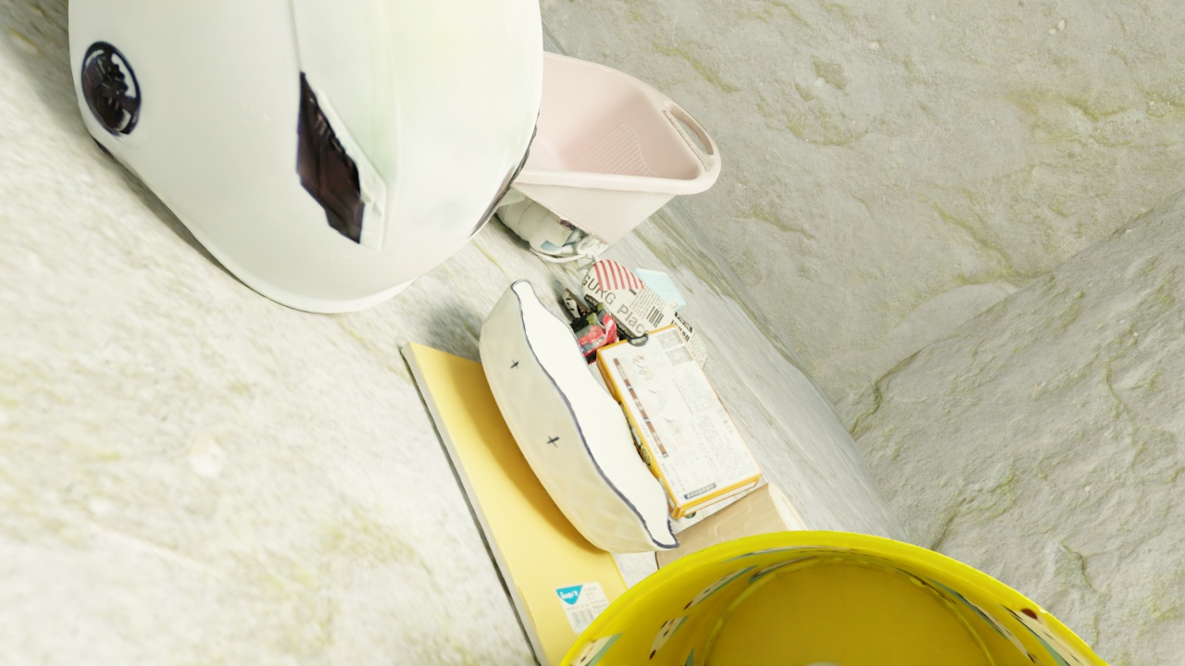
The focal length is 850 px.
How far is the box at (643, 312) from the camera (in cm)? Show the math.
Edge pixels: (562, 295), (707, 353)
True size ≈ 16.0 cm
Size in the image = √((707 - 562)² + (353 - 295)²) = 156 px
Distance = focal length · true size / size in the image = 850 · 16.0 / 156 = 87.2 cm
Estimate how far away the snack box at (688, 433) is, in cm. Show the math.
Edge pixels: (646, 334), (728, 499)
True size ≈ 14.8 cm
Size in the image = √((728 - 646)² + (499 - 334)²) = 184 px
Distance = focal length · true size / size in the image = 850 · 14.8 / 184 = 68.4 cm
